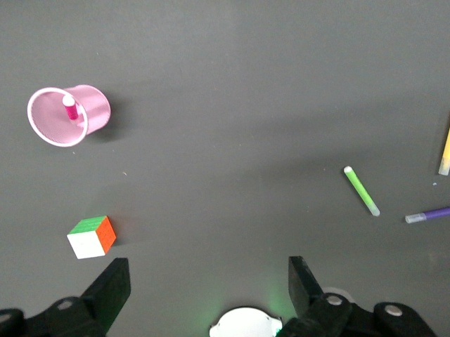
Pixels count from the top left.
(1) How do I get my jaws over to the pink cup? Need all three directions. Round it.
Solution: 28 centimetres left, 12 centimetres up, 29 centimetres forward
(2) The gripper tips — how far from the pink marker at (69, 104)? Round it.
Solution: 36 centimetres
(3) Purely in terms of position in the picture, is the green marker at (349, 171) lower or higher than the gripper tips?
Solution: higher
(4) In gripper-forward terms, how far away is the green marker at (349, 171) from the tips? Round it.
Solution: 37 centimetres
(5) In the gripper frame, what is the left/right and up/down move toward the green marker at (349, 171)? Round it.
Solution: 25 centimetres right, 3 centimetres up
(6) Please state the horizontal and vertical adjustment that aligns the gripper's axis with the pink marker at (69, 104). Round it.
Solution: 22 centimetres left, 14 centimetres up
